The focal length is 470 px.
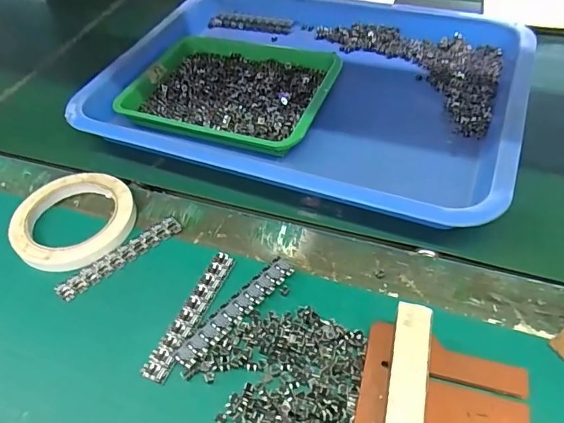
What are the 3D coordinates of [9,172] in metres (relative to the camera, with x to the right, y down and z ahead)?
(-0.277, -0.039, 0.477)

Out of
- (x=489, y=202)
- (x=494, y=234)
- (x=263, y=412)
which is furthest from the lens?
(x=494, y=234)

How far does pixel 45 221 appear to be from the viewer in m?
0.427

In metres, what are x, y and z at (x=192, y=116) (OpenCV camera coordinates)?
(-0.096, -0.102, 0.505)

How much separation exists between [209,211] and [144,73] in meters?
0.227

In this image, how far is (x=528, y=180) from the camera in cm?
42.8

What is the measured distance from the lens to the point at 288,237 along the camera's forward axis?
398 mm

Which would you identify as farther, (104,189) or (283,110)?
(283,110)

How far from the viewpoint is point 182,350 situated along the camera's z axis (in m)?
0.325

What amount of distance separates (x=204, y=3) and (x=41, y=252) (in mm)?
440

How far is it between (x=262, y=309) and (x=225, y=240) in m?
0.080

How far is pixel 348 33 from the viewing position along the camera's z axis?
611 millimetres

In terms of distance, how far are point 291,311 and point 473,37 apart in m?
0.427

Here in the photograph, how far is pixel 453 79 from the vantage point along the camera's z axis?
0.532 metres

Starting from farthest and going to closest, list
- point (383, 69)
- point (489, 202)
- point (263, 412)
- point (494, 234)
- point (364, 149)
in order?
point (383, 69)
point (364, 149)
point (494, 234)
point (489, 202)
point (263, 412)

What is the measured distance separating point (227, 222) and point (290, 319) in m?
0.115

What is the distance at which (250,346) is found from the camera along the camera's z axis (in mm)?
327

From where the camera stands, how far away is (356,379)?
307 mm

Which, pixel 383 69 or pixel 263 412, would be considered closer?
pixel 263 412

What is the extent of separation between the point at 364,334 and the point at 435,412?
2.56 inches

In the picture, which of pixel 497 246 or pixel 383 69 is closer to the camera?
pixel 497 246

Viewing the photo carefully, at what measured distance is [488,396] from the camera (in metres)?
0.296

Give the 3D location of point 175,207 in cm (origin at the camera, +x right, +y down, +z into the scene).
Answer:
(-9.7, -0.3, 42.8)
